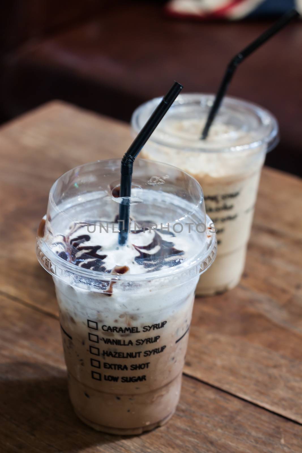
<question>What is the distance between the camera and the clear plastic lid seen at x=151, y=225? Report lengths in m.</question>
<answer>0.449 metres.</answer>
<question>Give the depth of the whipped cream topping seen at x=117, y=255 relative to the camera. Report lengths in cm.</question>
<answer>Maybe 45.6 centimetres.</answer>
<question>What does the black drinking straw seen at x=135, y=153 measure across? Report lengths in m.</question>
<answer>0.006 metres or so.</answer>
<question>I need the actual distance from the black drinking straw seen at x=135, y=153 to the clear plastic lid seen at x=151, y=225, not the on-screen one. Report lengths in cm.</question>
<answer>roughly 4.2 centimetres</answer>
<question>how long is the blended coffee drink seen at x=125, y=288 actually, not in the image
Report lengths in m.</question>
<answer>Maybe 0.158 metres.</answer>
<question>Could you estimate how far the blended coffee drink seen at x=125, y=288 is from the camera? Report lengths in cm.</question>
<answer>I'd estimate 43.1 centimetres.</answer>
